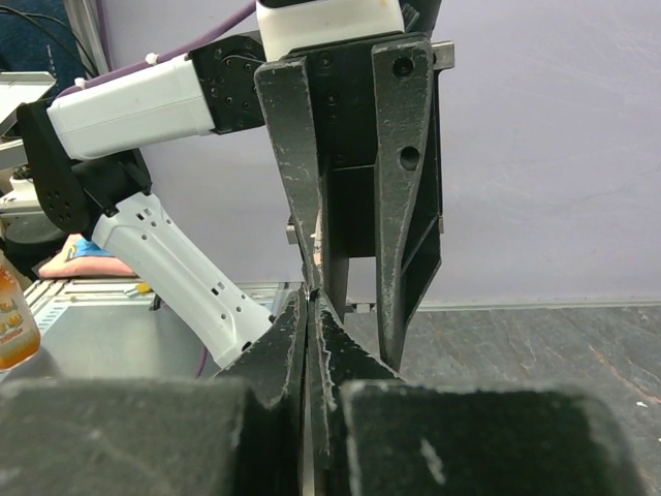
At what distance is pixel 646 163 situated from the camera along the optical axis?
0.65m

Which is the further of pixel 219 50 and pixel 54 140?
pixel 54 140

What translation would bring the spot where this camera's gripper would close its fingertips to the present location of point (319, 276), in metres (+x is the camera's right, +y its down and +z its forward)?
(0.003, -0.007, 0.018)

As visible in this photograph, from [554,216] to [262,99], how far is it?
25.49 inches

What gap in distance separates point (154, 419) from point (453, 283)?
0.78 m

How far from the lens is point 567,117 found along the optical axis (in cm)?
62.7

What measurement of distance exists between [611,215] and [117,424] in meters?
0.80

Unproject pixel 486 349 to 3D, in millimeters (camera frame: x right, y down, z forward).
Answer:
(215, 140, 623)

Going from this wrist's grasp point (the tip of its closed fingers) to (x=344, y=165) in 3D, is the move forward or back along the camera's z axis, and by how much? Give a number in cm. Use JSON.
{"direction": "forward", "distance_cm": 5.1}

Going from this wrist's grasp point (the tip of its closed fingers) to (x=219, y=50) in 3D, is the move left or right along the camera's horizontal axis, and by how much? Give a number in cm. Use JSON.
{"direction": "left", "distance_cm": 6.3}

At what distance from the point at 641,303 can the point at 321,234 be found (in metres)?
0.70

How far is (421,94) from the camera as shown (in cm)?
16.5

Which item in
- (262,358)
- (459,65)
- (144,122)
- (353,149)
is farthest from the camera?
(459,65)

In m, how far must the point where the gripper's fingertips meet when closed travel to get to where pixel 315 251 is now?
0.03

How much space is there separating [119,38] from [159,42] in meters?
0.06

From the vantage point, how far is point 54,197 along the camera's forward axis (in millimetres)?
410

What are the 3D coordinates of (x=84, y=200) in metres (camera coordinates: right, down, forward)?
(-0.228, -0.044, 0.403)

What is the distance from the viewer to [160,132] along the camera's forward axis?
341mm

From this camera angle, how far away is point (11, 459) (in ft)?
0.10

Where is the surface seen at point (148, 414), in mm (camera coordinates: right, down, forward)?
(-13, 12, 32)

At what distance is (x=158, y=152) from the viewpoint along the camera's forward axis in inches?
26.95

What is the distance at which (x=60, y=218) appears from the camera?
1.384 feet

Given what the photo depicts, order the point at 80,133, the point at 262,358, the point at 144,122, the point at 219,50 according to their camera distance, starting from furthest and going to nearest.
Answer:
the point at 80,133, the point at 144,122, the point at 219,50, the point at 262,358

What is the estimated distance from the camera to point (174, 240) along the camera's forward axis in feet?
1.46

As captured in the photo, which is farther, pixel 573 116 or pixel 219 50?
pixel 573 116

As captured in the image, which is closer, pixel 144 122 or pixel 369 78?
pixel 369 78

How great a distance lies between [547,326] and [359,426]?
70.5cm
